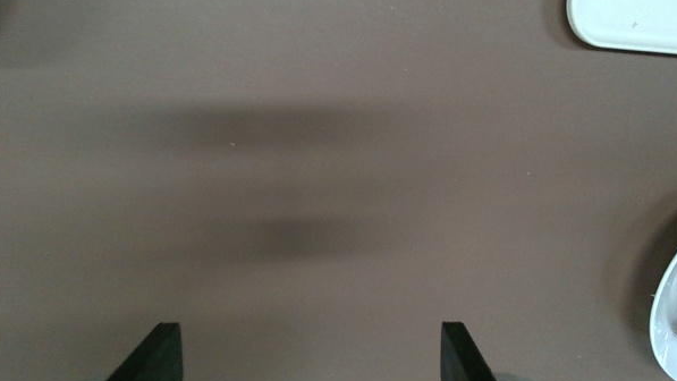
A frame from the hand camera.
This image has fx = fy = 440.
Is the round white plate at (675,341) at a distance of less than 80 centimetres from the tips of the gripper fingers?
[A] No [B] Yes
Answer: [B] Yes
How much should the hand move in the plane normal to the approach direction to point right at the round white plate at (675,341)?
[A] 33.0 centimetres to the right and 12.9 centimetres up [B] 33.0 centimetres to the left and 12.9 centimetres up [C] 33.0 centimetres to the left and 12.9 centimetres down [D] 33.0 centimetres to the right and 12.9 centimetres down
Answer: [D] 33.0 centimetres to the right and 12.9 centimetres down
